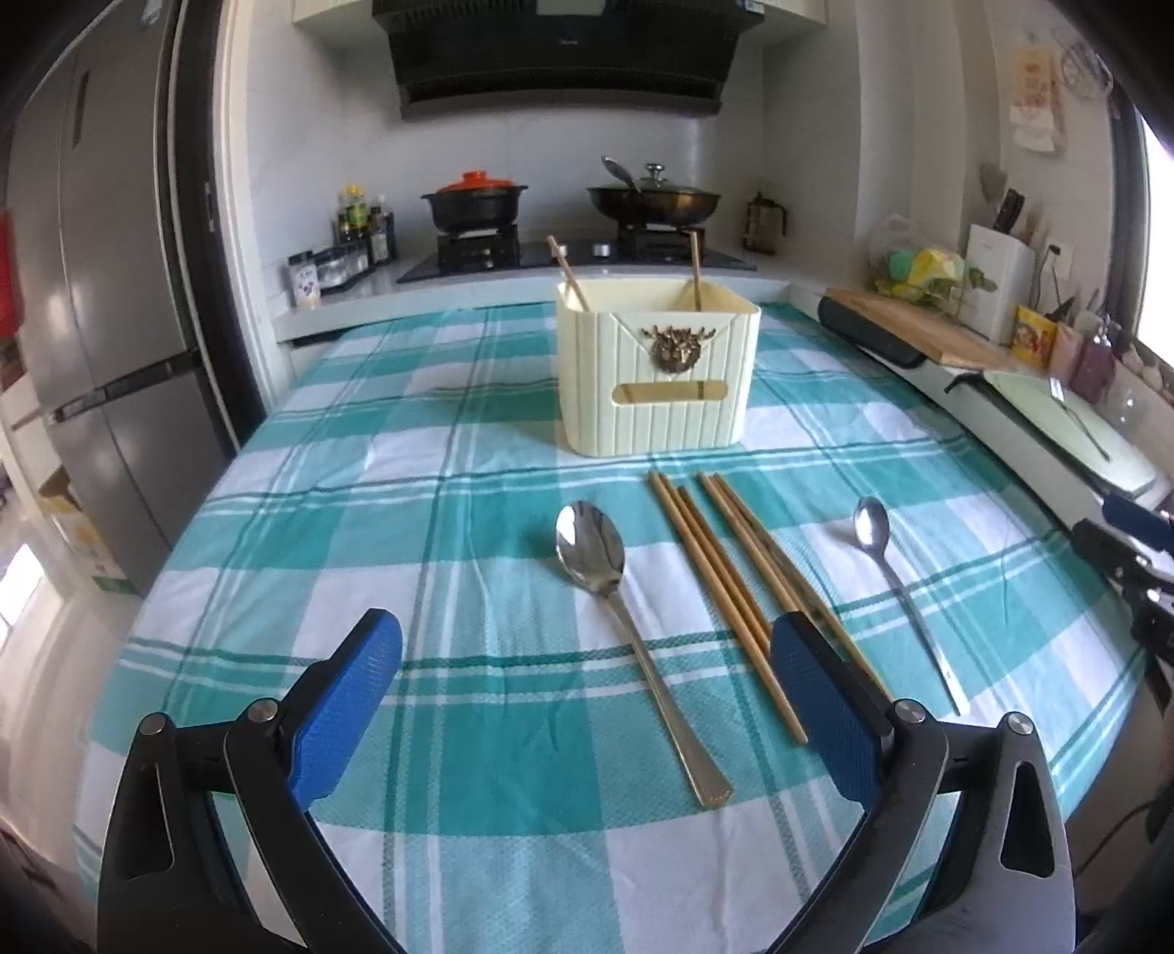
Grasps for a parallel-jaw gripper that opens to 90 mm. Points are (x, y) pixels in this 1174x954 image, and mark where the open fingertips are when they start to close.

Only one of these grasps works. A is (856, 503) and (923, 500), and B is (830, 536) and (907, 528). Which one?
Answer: B

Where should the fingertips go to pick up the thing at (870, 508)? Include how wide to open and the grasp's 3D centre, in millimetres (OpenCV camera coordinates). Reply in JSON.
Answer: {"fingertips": [[825, 528], [905, 526]], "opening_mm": 79, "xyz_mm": [214, 32, 292]}

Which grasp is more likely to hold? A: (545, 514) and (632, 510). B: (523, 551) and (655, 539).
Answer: B

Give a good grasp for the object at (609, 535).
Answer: [[542, 551], [641, 551]]

